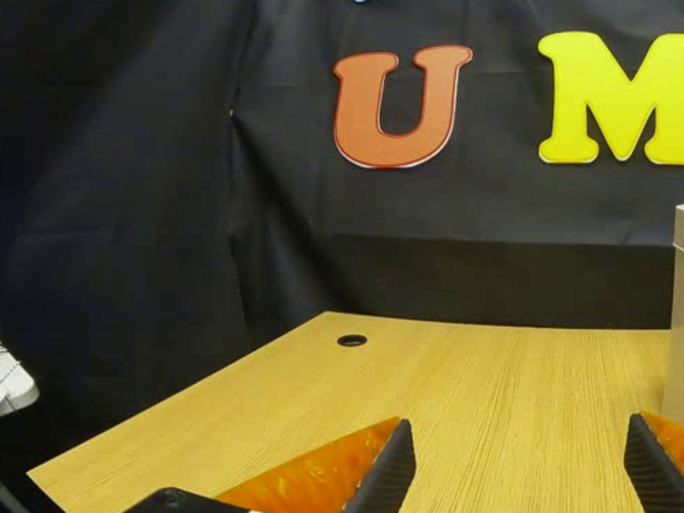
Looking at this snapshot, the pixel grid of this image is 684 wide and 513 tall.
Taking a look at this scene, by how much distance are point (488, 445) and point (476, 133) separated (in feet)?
1.985

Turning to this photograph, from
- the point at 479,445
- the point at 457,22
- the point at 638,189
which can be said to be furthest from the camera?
the point at 457,22

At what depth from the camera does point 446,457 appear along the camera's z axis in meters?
0.394

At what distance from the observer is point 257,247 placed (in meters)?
0.973

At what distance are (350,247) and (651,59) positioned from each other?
2.366 ft

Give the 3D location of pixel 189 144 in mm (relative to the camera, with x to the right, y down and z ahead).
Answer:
(-346, -253, 880)

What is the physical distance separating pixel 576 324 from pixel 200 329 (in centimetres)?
77.7

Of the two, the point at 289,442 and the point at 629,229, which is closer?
the point at 289,442

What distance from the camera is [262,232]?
971 mm

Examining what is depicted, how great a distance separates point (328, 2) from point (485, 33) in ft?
1.310

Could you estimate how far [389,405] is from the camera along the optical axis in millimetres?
514

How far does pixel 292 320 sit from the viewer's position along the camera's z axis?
0.971 m

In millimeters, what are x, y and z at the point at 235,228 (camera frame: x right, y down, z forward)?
(-244, -66, 964)

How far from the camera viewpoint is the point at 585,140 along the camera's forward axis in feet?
2.165

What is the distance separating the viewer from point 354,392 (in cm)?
55.6

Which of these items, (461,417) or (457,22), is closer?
(461,417)

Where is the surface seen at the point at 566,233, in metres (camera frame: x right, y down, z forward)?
(0.384, -0.045, 0.680)

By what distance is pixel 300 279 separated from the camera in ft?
3.119

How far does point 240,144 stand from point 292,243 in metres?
0.277

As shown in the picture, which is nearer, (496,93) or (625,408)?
(625,408)

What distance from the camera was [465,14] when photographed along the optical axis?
0.749m

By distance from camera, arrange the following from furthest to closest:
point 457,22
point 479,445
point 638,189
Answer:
point 457,22, point 638,189, point 479,445

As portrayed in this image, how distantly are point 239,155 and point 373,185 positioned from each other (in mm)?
335
